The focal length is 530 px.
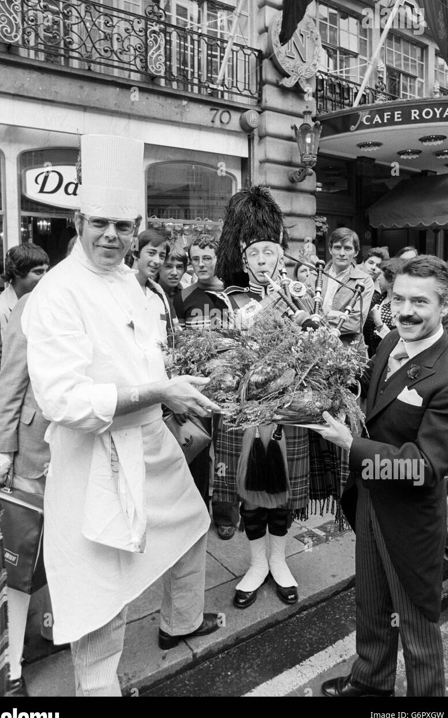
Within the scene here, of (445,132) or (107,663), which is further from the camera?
(445,132)

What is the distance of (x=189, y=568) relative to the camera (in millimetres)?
2669

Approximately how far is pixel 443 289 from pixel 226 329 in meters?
0.94

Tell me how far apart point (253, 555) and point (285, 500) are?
20.0 inches

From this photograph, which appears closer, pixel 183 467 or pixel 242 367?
pixel 242 367

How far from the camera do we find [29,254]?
4044mm

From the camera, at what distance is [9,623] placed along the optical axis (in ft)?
8.23

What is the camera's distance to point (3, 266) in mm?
7566

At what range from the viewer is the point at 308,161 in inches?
375

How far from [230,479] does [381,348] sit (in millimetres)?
1204

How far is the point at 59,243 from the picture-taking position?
8108 millimetres

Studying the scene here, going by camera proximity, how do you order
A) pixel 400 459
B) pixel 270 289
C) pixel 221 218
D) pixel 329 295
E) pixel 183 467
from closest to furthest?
pixel 400 459 < pixel 183 467 < pixel 270 289 < pixel 329 295 < pixel 221 218

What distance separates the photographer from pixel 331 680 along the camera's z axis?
2.55 metres

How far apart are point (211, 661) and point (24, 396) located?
1.73 m

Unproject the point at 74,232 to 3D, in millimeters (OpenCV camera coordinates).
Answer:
(-2364, -2009, 8284)

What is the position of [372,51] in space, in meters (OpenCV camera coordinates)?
(3.33, -6.90, 11.63)

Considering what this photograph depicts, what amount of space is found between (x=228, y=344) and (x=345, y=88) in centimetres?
1058

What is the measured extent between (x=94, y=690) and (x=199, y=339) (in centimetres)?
148

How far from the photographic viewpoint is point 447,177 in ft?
41.7

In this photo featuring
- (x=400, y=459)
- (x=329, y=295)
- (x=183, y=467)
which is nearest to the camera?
(x=400, y=459)

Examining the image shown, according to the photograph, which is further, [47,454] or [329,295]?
[329,295]
